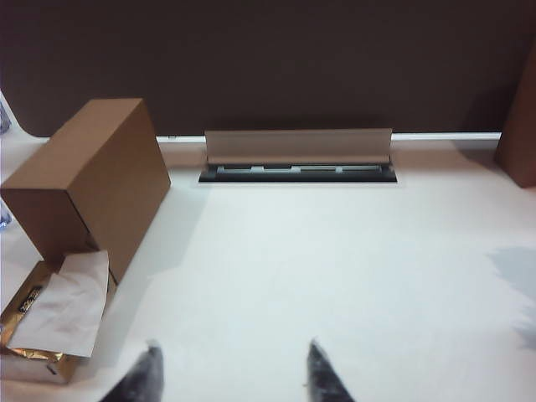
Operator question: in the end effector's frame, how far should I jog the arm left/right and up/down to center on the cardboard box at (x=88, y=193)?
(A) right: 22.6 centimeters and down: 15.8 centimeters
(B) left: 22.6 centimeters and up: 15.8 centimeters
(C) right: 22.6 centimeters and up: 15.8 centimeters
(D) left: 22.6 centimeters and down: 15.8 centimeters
D
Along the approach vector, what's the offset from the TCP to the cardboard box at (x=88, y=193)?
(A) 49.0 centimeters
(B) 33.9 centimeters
B
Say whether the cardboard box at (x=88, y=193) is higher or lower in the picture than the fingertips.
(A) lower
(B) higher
B
